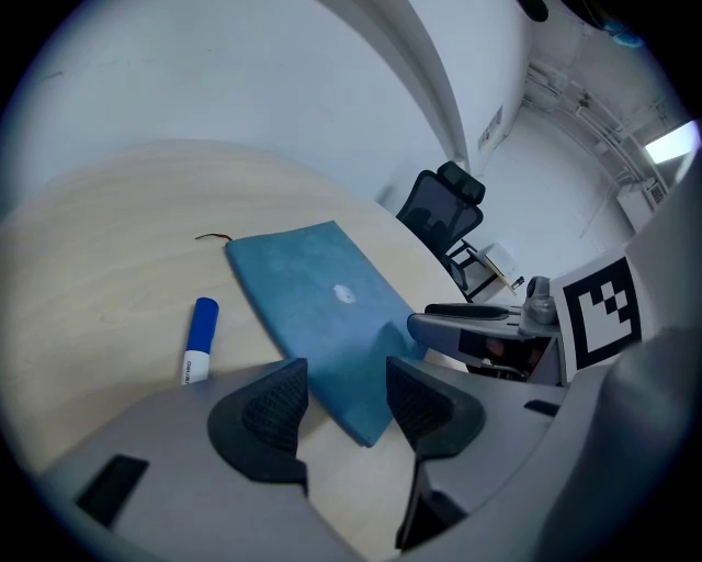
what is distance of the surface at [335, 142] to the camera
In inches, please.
25.5
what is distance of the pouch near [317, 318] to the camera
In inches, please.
5.5
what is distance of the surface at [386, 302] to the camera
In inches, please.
7.6
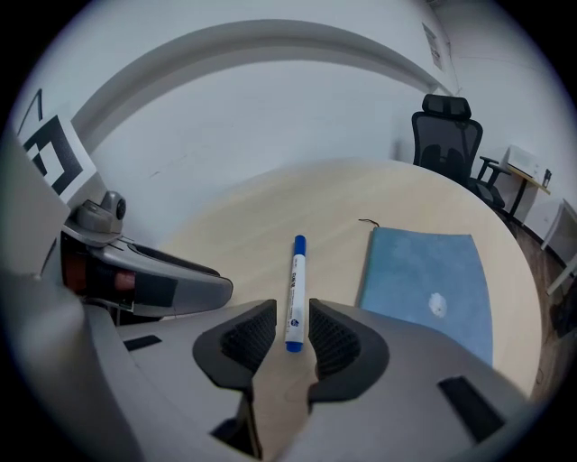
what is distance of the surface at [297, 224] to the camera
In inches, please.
10.3
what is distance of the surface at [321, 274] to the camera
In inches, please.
6.5
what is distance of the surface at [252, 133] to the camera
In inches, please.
23.2
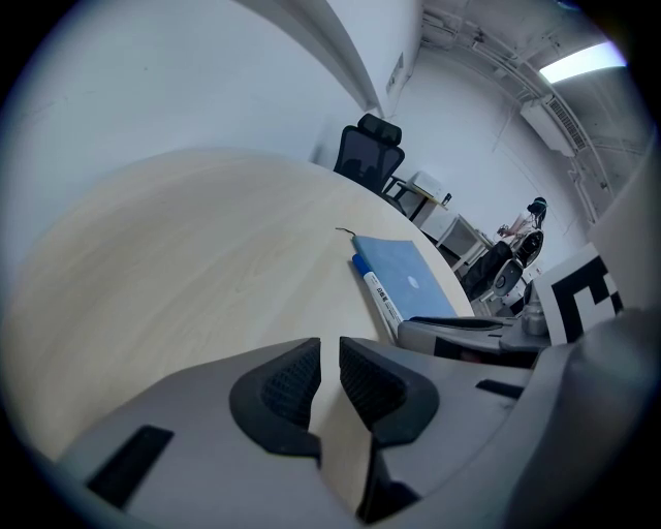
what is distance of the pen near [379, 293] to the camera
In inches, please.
7.6
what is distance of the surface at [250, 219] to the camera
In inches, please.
9.0
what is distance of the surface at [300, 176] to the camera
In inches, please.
17.5
